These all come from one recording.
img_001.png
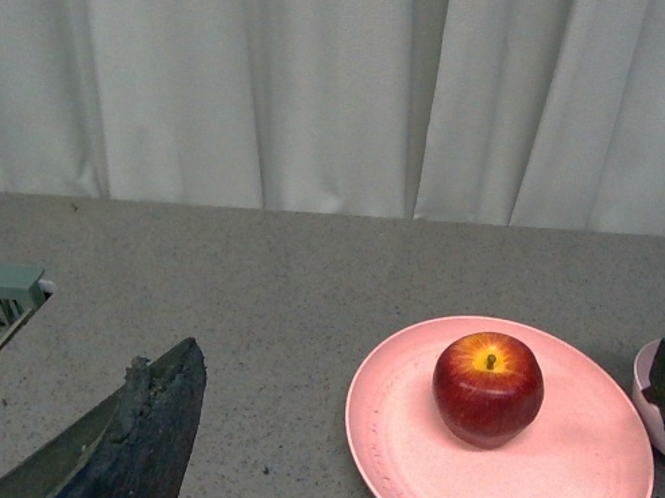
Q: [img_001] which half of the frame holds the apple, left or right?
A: right
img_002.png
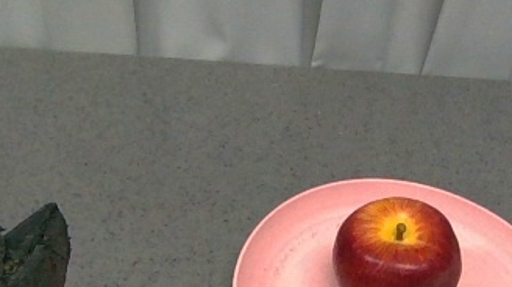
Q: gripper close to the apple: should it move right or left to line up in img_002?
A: right
